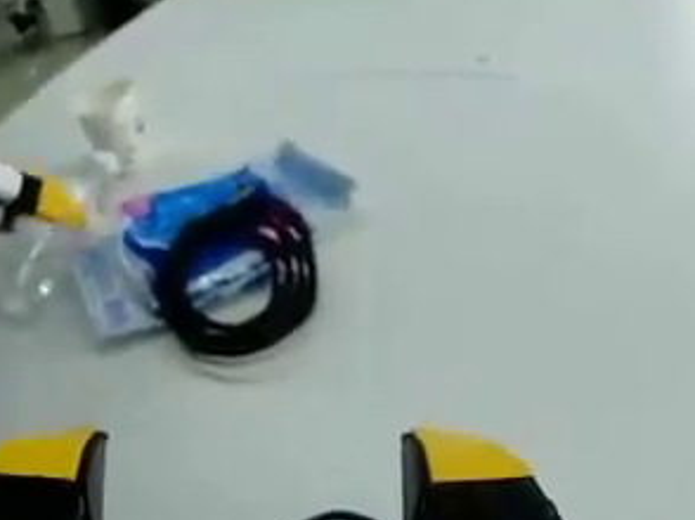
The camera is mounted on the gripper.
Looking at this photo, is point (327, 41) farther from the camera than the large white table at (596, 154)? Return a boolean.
True

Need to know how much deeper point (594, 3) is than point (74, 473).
by 56.7 centimetres

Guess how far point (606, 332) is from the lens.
That's 28.0 centimetres.

